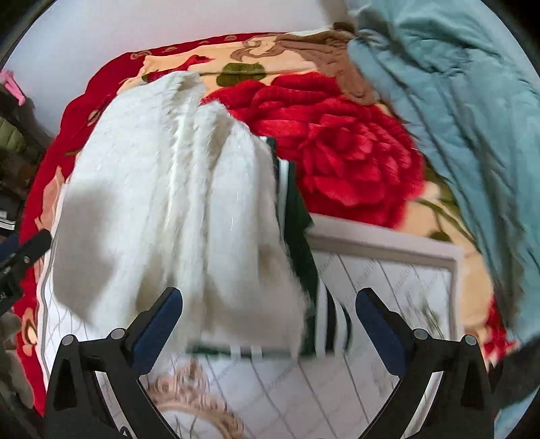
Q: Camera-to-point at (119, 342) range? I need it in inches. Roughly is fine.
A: Around 2 inches.
